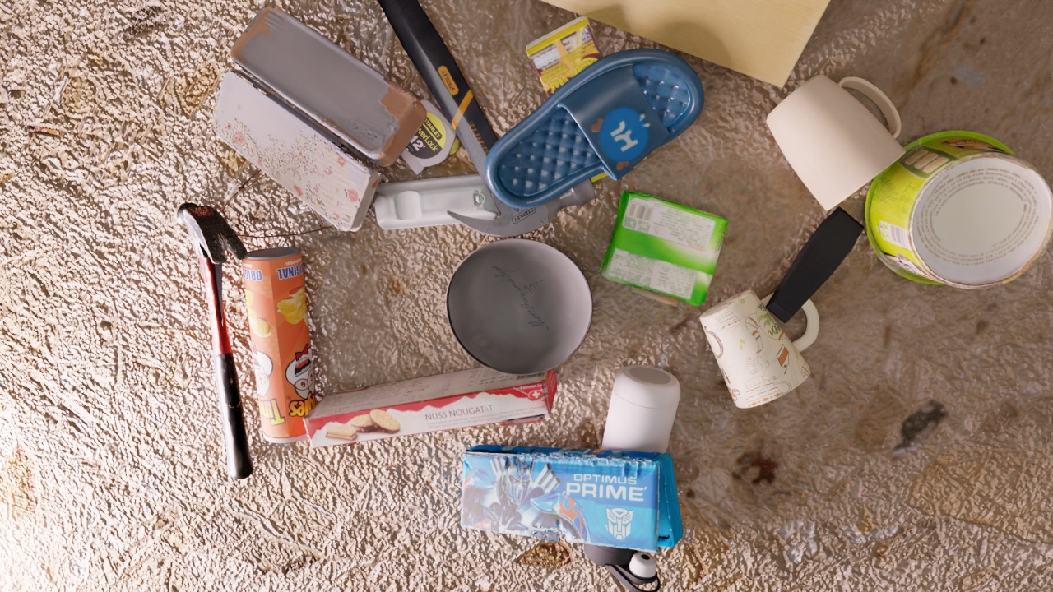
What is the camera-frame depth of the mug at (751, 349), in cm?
75.8
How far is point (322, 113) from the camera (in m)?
0.716
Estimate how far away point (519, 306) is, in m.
0.760
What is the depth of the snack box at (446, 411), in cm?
82.7
